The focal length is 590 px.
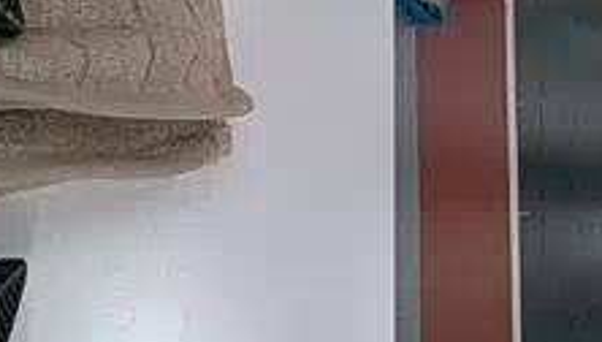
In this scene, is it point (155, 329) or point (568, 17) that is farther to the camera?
point (568, 17)

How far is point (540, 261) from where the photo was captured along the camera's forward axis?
3131 mm

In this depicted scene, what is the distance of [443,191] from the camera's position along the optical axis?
7.688 ft

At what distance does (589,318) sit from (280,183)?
3942mm

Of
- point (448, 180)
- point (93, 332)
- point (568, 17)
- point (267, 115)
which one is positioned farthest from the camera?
point (568, 17)

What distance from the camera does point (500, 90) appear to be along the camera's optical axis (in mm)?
2778

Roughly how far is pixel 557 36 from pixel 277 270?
139.17 inches

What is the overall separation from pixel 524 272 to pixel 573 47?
153.0cm

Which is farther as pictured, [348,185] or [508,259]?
[508,259]

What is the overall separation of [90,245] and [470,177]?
243.1 cm

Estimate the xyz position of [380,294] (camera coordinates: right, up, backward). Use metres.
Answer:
(0.049, -0.077, -0.382)

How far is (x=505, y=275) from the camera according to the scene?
2793 millimetres

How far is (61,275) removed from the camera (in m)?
0.217

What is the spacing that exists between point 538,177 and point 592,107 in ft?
3.662

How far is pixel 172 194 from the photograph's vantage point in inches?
10.16

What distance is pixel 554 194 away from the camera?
333.6 cm

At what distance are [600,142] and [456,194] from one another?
6.990ft

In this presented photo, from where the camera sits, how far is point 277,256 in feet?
1.019

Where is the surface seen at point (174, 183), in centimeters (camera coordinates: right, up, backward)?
(-5.7, -0.5, -26.0)

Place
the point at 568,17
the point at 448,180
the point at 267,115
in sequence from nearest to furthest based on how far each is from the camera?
the point at 267,115
the point at 448,180
the point at 568,17

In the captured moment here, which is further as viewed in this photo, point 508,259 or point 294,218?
point 508,259

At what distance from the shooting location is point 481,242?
2.599 meters

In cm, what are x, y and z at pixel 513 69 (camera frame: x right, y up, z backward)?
(101.3, 49.2, -291.8)
